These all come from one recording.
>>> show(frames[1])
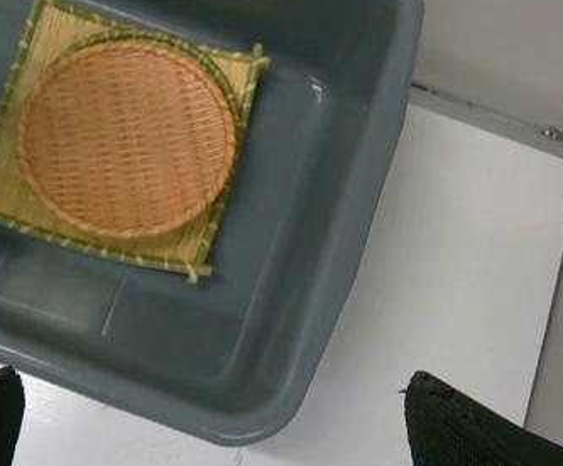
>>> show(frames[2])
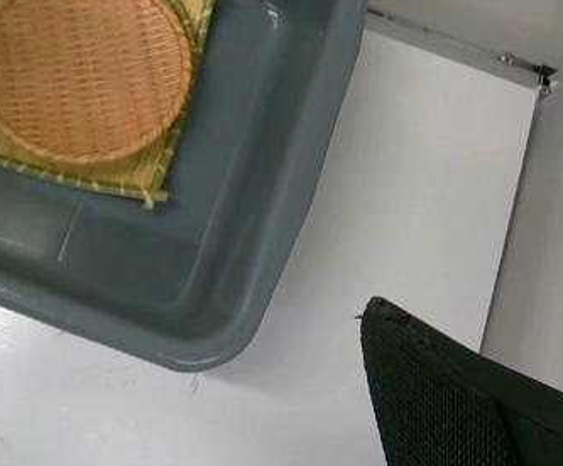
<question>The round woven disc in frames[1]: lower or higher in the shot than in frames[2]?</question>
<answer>lower</answer>
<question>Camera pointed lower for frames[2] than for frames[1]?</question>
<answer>yes</answer>
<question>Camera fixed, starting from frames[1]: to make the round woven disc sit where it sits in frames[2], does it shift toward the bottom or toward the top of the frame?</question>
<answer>toward the top</answer>
